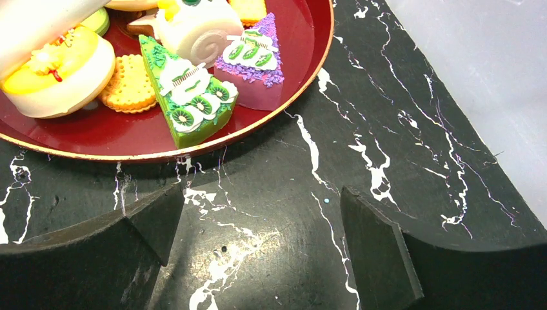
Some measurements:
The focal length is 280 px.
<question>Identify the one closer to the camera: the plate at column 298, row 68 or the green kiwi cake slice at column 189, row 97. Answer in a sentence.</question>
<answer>Between the plate at column 298, row 68 and the green kiwi cake slice at column 189, row 97, the one more in the foreground is the green kiwi cake slice.</answer>
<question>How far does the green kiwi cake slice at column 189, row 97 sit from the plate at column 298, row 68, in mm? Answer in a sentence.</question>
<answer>The distance from the plate at column 298, row 68 to the green kiwi cake slice at column 189, row 97 is 109 mm.</answer>
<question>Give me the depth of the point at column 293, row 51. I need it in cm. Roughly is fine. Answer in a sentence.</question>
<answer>The point at column 293, row 51 lies at roughly 24 cm from the camera.</answer>
